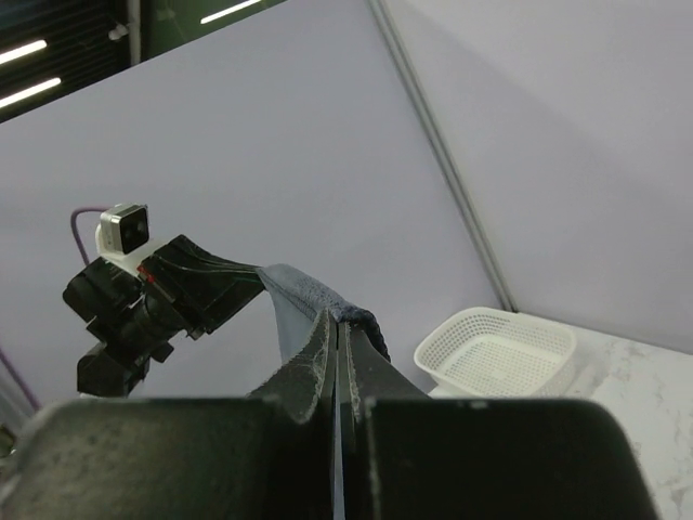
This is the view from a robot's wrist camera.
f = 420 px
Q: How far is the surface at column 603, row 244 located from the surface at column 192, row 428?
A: 0.945 m
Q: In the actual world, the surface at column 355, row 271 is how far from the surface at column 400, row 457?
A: 0.967 m
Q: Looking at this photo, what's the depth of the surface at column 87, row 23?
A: 3.563 m
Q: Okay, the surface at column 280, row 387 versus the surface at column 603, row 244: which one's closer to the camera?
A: the surface at column 280, row 387
